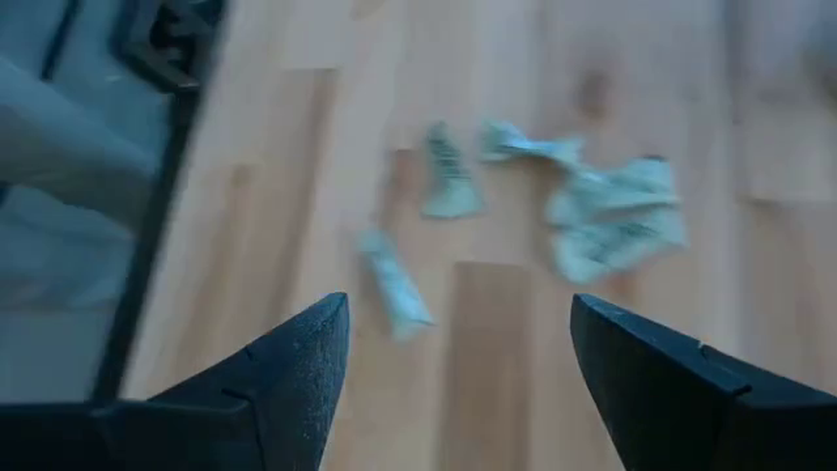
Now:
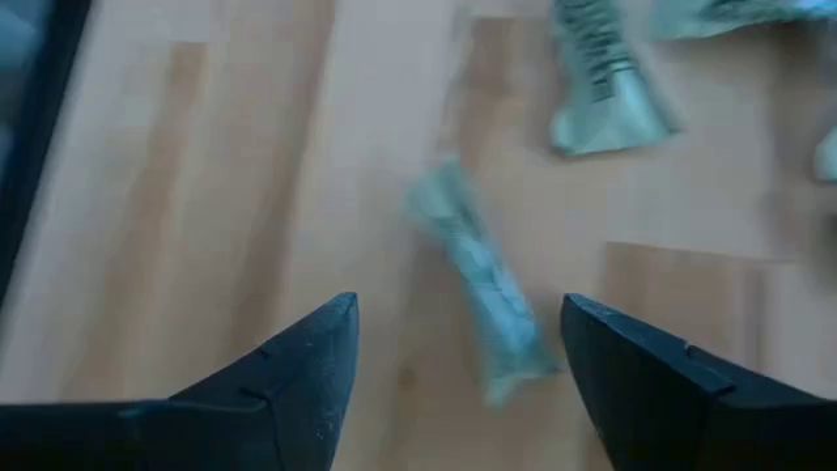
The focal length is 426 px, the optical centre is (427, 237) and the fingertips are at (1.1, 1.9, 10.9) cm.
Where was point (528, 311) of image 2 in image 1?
[417, 295]
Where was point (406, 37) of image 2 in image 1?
[358, 160]
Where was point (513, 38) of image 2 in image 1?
[412, 160]
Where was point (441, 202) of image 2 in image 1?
[374, 244]
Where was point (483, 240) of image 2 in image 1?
[393, 261]
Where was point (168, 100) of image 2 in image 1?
[232, 196]
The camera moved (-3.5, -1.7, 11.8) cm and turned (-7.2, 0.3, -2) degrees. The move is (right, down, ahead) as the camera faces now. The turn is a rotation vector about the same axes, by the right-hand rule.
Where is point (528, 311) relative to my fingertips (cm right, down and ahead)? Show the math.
In image 1: (417, 295)
Lens distortion: small
Corrected for the turn = (417, 295) rotated by (7.2, -0.3, 2) degrees = (414, 241)
Parallax in x = 414 - 528 = -114 px
Pixels from centre = 414 - 427 = -13 px
Depth = (focal length * move right - pixels from centre * move ahead) / parallax = (426 * (-3.5) - (-13) * 11.8) / (-114) = (-1491 - (-153.4)) / (-114) = -1337.6 / (-114) = 11.7 cm
Right of the camera = (x - centre x) * depth / focal length = (528 - 427) * 11.7 / 426 = 2.8 cm
Down from the camera = (y - centre y) * depth / focal length = (311 - 237) * 11.7 / 426 = 2.0 cm
Offset = (right, down, depth) - fingertips = (2.8, 2.0, 11.7) - (1.1, 1.9, 10.9) = (1.7, 0.1, 0.8) cm
Between the fingers? maybe
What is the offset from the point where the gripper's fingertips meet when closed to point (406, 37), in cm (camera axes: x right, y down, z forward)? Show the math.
In image 1: (358, 160)
Lens distortion: small
Corrected for the turn = (358, 160) rotated by (7.2, -0.3, 2) degrees = (357, 101)
Parallax in y = 101 - 37 = 64 px
Pixels from centre = 101 - 237 = -136 px
Depth = (focal length * move down - pixels from centre * move ahead) / parallax = (426 * (-1.7) - (-136) * 11.8) / 64 = (-724.2 - (-1604.8)) / 64 = 880.6 / 64 = 13.8 cm
Right of the camera = (x - centre x) * depth / focal length = (406 - 427) * 13.8 / 426 = -0.7 cm
Down from the camera = (y - centre y) * depth / focal length = (37 - 237) * 13.8 / 426 = -6.5 cm
Offset = (right, down, depth) - fingertips = (-0.7, -6.5, 13.8) - (1.1, 1.9, 10.9) = (-1.8, -8.4, 2.9) cm
Between the fingers? no
